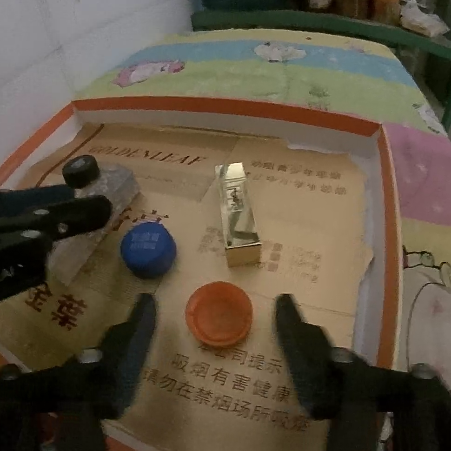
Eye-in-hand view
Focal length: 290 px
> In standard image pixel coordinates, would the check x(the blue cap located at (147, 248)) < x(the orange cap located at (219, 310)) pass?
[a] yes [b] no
a
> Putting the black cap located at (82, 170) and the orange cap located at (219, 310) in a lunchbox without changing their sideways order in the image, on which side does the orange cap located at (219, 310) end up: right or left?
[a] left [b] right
b
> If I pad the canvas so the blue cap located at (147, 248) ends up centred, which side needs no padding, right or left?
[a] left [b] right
b
